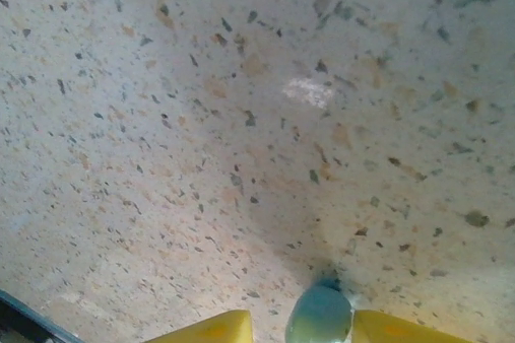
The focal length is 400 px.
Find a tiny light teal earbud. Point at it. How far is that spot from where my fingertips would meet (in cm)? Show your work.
Where the fingertips would meet: at (301, 330), depth ≈ 9.3 cm
Tiny light teal earbud: at (318, 330), depth ≈ 8.8 cm
Forward = object depth - fingertip depth = 8.8 - 9.3 = -0.5 cm
Right of the fingertips ≈ 0.4 cm
Down from the fingertips ≈ -0.2 cm
Distance = √(forward² + right² + down²) = √((-0.5)² + 0.4² + (-0.2)²) = 0.7 cm
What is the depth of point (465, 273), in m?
0.076
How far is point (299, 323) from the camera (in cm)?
9.0
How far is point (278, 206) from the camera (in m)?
0.090
